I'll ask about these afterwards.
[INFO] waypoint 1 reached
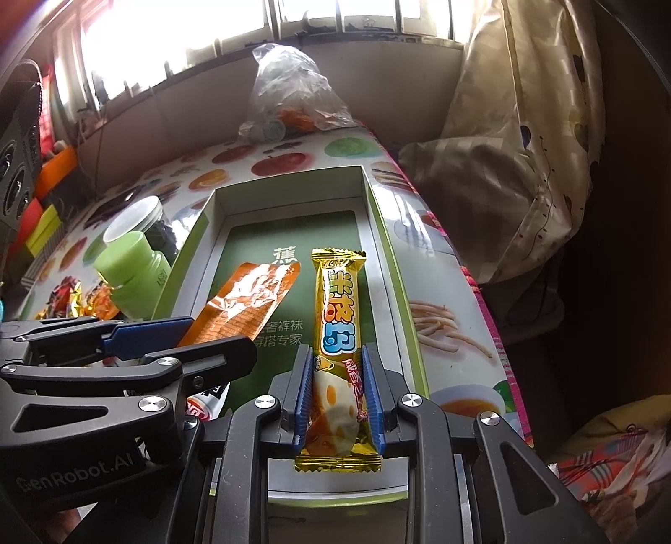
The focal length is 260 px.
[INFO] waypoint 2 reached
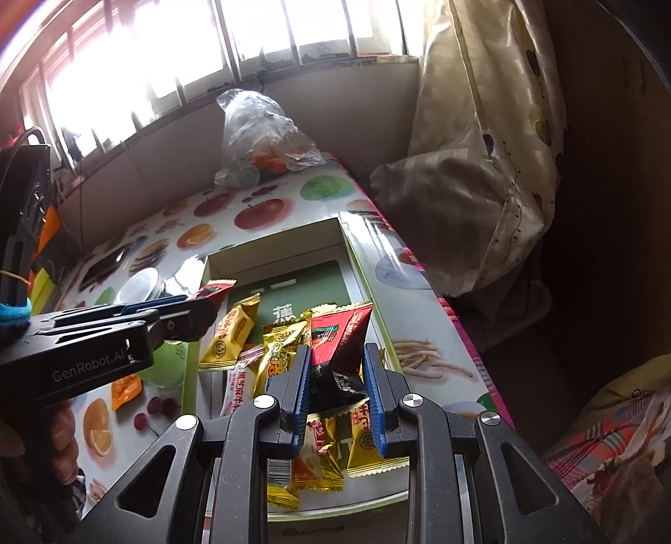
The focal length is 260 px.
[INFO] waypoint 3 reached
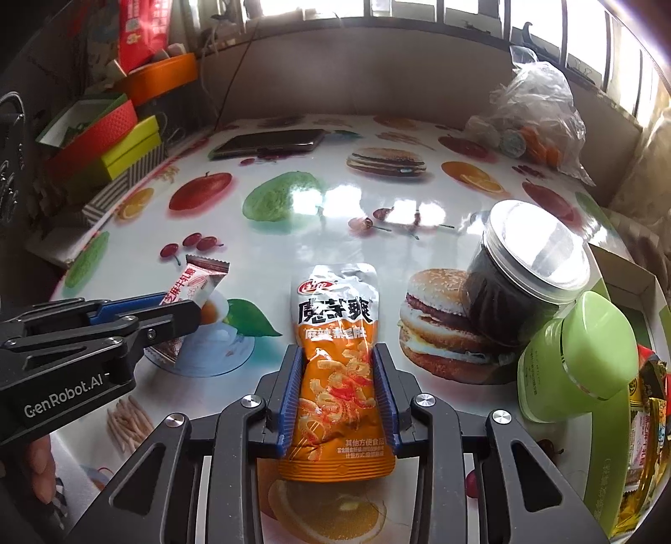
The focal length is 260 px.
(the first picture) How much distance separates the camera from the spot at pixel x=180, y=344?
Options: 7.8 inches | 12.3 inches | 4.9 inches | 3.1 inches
4.9 inches

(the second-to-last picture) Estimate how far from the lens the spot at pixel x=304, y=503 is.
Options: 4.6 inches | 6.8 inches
4.6 inches

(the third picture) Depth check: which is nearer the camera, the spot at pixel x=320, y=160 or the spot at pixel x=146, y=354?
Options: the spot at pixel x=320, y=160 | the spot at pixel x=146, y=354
the spot at pixel x=146, y=354

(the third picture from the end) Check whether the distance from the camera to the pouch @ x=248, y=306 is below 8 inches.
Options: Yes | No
Yes

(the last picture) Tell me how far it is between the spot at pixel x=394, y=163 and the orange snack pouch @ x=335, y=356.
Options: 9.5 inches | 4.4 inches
9.5 inches

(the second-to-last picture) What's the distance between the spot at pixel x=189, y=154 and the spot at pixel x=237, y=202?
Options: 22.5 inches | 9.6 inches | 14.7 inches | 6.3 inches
9.6 inches

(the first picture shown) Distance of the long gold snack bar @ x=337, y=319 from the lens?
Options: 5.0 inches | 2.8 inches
5.0 inches

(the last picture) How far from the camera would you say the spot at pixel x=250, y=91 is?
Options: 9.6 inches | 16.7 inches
16.7 inches

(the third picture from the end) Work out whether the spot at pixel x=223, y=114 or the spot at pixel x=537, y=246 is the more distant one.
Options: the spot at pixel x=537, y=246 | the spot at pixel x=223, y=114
the spot at pixel x=223, y=114

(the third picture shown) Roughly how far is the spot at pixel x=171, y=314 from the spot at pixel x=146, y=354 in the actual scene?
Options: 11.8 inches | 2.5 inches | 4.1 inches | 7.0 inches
2.5 inches

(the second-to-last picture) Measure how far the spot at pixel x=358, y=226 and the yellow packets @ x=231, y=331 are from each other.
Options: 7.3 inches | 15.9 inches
7.3 inches

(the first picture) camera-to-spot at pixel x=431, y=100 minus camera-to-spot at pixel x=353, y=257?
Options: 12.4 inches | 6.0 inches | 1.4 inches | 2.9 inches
12.4 inches

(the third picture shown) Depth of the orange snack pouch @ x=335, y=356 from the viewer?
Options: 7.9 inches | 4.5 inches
4.5 inches

